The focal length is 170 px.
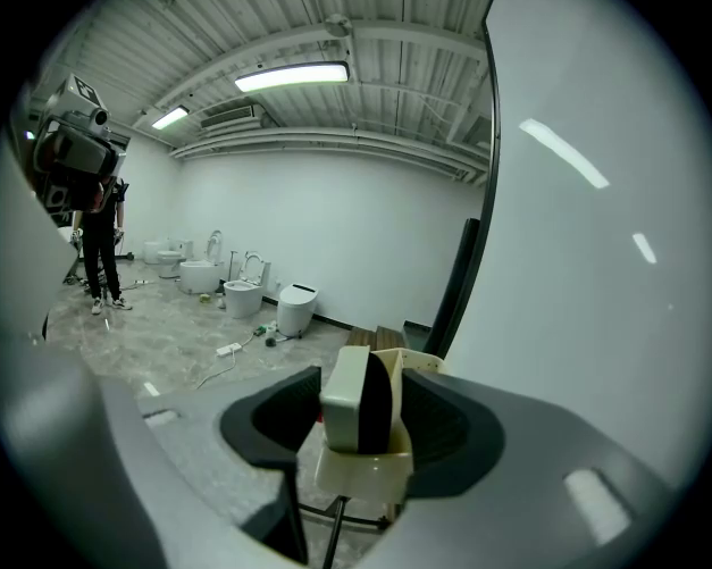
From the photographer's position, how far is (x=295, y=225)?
238.1 cm

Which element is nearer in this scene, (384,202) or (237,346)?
(237,346)

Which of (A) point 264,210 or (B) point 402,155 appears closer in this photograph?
(B) point 402,155

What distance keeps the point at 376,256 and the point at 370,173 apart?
119.2 centimetres

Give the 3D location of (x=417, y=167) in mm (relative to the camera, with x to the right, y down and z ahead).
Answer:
(861, -1656, 2057)

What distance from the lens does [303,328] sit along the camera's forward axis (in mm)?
2032

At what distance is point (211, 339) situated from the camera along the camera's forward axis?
1.351 meters

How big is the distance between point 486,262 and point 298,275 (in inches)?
100.49

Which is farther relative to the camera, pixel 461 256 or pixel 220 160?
pixel 220 160

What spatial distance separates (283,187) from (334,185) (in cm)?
82.9

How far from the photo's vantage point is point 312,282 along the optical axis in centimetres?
246.7

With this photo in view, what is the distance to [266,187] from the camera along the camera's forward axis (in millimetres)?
2373

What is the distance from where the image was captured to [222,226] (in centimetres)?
256.6

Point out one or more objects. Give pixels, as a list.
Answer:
- whiteboard [562,152]
- eraser [354,398]

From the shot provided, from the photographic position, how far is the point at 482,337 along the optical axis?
0.357ft

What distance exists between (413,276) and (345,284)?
0.953m

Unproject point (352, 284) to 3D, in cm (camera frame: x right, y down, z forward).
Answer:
(-4.8, 0.0, 239.0)

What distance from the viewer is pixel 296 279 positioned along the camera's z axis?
2495 millimetres
